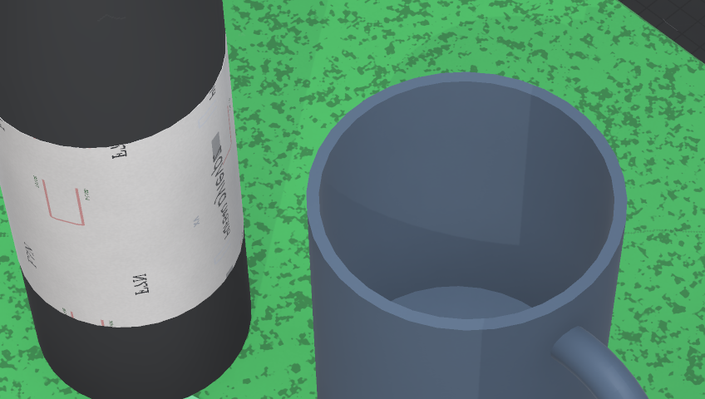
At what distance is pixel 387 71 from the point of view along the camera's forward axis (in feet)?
2.19

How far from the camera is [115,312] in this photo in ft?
1.83

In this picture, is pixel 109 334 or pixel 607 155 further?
pixel 109 334

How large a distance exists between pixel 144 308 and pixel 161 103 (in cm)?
7.8

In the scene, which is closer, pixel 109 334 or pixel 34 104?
pixel 34 104

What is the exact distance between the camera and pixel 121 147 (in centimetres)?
50.6

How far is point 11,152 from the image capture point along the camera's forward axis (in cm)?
51.9

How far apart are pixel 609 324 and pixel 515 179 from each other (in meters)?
0.05

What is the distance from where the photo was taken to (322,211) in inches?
21.12

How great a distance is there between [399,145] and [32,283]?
0.10 meters

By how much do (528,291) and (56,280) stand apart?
0.13 meters

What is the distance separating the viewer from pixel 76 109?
493mm

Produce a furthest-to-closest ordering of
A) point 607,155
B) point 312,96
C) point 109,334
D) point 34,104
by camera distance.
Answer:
point 312,96 > point 109,334 > point 607,155 > point 34,104

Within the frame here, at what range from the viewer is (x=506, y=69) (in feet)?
2.19

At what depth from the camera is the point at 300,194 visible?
641mm

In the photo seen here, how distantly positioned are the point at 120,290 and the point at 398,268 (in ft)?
0.28

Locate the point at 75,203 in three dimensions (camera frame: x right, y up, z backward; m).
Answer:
(-0.066, -0.001, -0.523)

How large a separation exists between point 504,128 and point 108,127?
4.26 inches

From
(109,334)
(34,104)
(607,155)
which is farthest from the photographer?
(109,334)

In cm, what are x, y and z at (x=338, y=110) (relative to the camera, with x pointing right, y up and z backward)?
(-0.4, 2.6, -65.9)

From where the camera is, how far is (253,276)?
2.047 ft

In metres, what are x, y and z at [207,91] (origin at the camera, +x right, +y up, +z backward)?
(-0.034, 0.025, -0.512)
